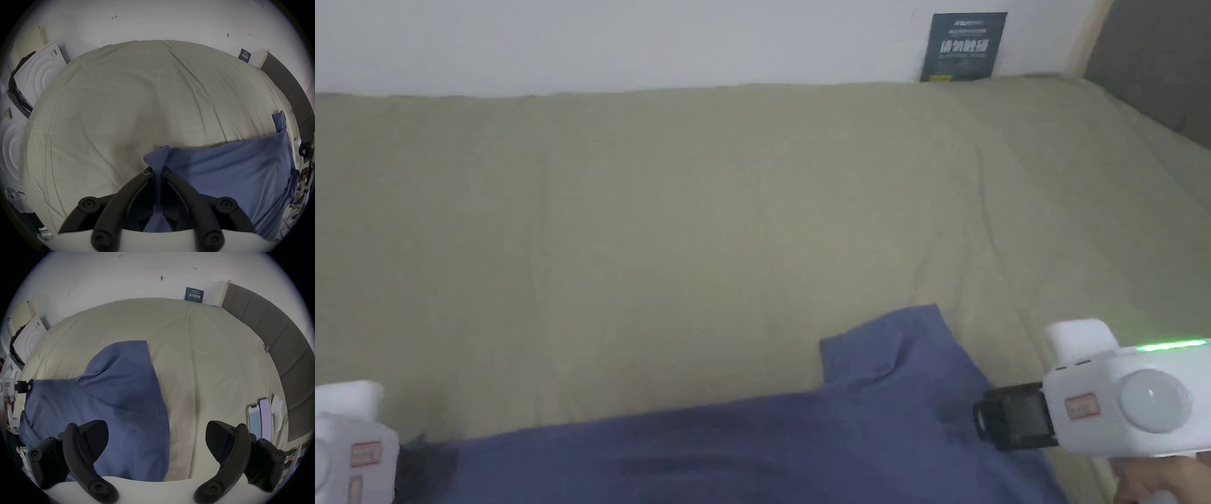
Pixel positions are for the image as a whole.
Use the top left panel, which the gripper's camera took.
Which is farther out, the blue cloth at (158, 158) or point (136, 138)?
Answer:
Farther: point (136, 138)
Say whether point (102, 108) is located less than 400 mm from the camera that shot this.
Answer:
Yes.
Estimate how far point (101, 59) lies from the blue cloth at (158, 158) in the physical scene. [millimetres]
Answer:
Approximately 445 mm.
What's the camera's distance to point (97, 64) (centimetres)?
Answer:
Somewhere near 26.3 cm.
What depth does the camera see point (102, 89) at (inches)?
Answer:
Estimated at 7.2 in.
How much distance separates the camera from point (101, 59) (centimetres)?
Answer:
Somewhere near 28.9 cm.
